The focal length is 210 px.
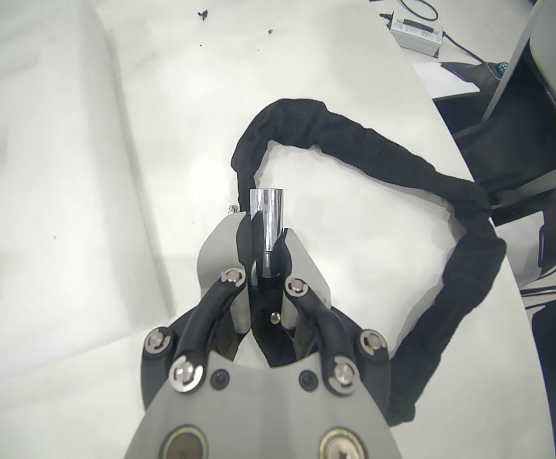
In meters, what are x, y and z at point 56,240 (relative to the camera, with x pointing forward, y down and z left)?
(0.114, 0.004, 0.122)

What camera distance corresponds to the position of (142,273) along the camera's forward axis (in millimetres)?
125

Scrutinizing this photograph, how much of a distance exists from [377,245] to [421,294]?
4.4cm

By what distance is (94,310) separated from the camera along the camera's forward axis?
103 mm

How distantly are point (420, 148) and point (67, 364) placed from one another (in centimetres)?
30.8

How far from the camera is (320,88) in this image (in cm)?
17.8

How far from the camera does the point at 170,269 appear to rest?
144 mm

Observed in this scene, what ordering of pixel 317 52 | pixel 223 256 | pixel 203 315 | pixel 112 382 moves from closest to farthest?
pixel 203 315, pixel 223 256, pixel 112 382, pixel 317 52

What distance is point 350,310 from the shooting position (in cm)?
13.7

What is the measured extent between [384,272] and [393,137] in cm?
11.2

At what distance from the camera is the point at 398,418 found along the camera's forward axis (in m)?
0.112

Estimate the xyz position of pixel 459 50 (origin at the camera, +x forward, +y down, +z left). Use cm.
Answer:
(91.1, -91.2, -96.8)

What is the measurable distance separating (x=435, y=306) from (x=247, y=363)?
12.8 centimetres

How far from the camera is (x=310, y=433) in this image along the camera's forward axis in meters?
0.050

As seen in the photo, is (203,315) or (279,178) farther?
(279,178)

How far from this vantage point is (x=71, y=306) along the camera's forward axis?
0.341 ft

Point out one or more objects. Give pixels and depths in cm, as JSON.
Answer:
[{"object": "lock", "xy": [267, 209], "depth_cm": 11.8}]

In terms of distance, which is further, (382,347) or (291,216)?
(291,216)
